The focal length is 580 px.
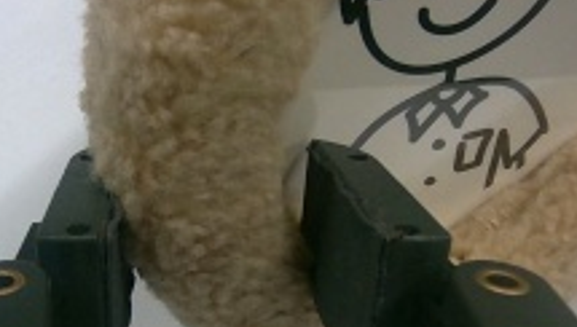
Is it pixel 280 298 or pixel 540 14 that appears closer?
pixel 280 298

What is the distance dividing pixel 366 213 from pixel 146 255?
0.032 m

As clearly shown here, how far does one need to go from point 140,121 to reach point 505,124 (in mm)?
80

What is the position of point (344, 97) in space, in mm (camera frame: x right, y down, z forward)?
(9, -12, 109)

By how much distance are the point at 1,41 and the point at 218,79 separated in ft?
0.440

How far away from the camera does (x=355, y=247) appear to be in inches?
3.20

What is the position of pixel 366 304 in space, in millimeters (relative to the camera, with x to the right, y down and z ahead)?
(10, 19, 78)

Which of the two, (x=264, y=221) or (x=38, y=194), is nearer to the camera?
(x=264, y=221)

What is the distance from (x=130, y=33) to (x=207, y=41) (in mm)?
10

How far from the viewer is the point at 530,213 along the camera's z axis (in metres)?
0.127

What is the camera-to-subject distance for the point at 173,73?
76 mm

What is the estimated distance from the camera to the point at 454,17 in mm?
112

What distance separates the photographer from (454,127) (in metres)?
0.123

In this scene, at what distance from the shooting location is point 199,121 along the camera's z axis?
7.9cm

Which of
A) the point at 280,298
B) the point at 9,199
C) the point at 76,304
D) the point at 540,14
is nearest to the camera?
the point at 76,304

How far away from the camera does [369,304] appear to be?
0.253 feet

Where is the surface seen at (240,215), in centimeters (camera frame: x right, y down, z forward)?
(-0.7, 0.8, 8.5)

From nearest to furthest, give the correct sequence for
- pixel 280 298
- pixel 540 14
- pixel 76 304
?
1. pixel 76 304
2. pixel 280 298
3. pixel 540 14

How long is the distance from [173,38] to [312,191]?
0.119 ft

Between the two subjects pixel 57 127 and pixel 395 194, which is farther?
pixel 57 127

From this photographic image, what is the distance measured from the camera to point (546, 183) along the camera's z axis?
0.129 meters

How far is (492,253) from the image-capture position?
0.415 feet
